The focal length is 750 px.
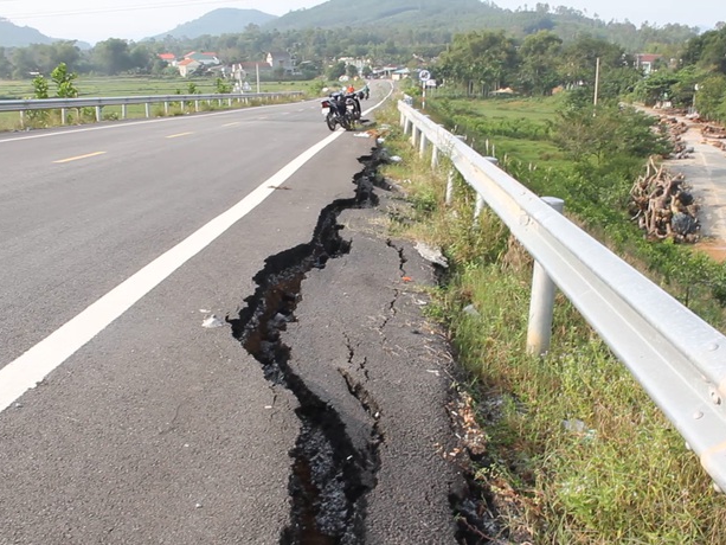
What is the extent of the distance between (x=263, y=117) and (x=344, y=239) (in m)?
21.0

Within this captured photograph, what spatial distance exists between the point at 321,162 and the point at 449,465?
30.4 ft

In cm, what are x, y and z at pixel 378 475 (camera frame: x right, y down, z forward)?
(6, 73, 270)

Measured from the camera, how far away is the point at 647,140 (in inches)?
1871

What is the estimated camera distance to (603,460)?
2.62m

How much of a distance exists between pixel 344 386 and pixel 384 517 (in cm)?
101

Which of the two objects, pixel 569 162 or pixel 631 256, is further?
pixel 569 162

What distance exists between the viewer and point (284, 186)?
8.98 m

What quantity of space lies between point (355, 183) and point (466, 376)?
235 inches

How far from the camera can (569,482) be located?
2.55 metres

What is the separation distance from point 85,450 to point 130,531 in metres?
0.56

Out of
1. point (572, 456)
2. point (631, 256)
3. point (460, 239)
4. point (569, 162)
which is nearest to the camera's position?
point (572, 456)

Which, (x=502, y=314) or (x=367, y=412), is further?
(x=502, y=314)

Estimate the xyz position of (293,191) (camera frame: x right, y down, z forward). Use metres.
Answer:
(-0.80, -0.93, 8.61)

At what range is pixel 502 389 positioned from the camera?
3609 mm

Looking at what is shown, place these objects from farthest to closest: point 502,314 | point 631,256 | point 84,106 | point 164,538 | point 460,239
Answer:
point 84,106
point 631,256
point 460,239
point 502,314
point 164,538

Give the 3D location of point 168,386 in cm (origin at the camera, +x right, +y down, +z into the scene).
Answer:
(-84, 50, 329)

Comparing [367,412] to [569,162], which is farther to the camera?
[569,162]

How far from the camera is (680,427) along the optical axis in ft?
6.63

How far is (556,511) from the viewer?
2570 millimetres

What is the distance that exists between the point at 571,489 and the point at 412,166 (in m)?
9.18

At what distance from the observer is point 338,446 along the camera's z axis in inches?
117

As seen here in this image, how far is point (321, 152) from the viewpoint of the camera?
1341cm
